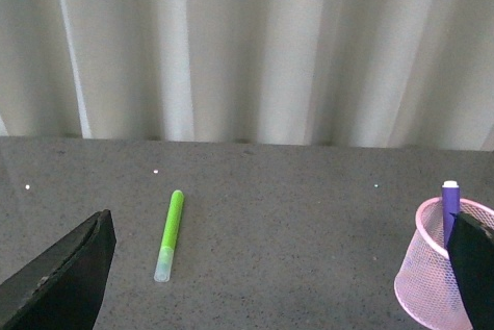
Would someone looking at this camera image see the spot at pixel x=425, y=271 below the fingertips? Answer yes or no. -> yes
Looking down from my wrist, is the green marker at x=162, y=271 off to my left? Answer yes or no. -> yes
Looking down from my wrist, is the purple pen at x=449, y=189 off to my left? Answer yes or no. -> no
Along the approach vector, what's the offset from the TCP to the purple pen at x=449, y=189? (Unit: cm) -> 23.8cm
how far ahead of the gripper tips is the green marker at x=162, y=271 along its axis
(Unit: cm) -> 22.8cm
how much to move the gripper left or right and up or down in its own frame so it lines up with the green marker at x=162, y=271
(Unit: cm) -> 8.8cm left, then 26.2cm down
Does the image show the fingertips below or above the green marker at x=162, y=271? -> above
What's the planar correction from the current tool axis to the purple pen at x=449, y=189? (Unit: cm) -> 19.1cm right, then 16.6cm down
